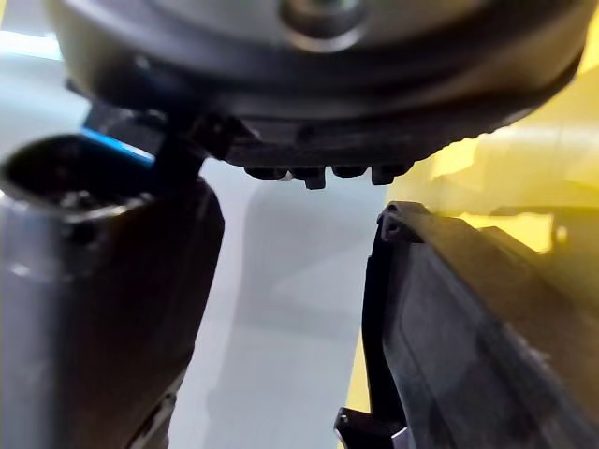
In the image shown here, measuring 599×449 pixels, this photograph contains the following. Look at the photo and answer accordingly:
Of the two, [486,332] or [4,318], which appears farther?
[486,332]

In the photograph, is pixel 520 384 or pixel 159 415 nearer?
pixel 520 384

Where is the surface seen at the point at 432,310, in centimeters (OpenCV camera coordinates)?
(4.1, 2.6, 9.2)

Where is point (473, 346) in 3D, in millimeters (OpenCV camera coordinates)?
(42, 29, 71)

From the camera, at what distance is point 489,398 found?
65 mm

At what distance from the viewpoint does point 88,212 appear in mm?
43

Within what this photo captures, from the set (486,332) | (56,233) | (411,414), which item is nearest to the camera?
(56,233)

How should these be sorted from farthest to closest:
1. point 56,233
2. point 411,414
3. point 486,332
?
point 411,414
point 486,332
point 56,233

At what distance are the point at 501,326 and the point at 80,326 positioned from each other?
0.263 feet

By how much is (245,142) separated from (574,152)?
11.1cm

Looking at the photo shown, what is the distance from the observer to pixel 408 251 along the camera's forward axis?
115 millimetres

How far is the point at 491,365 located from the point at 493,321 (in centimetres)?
1.0

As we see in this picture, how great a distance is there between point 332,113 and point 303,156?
23mm

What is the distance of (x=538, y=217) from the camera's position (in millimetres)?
110

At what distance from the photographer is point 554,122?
4.22 inches

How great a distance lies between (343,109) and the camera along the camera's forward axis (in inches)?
2.22

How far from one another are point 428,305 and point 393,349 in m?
0.039

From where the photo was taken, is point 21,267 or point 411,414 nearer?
point 21,267

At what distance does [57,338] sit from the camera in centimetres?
4.5

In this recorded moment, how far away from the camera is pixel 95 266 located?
0.045 meters

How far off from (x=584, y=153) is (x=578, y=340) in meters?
0.072

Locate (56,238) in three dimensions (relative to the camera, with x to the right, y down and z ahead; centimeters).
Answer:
(-3.6, 0.1, 4.1)

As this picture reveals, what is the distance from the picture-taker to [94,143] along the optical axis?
0.180 feet
